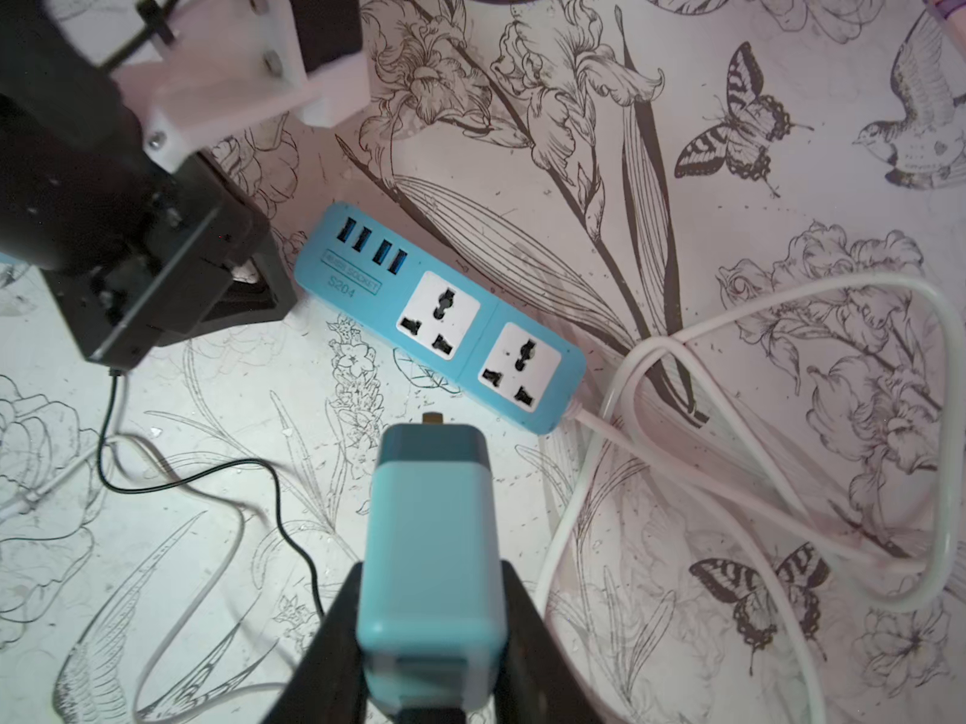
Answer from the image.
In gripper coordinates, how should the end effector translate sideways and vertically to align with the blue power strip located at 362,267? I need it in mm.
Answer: 37 mm to the left, 31 mm up
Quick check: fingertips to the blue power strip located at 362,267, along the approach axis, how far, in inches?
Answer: roughly 5.7 in
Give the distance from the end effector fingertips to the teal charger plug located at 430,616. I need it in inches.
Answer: roughly 1.2 in
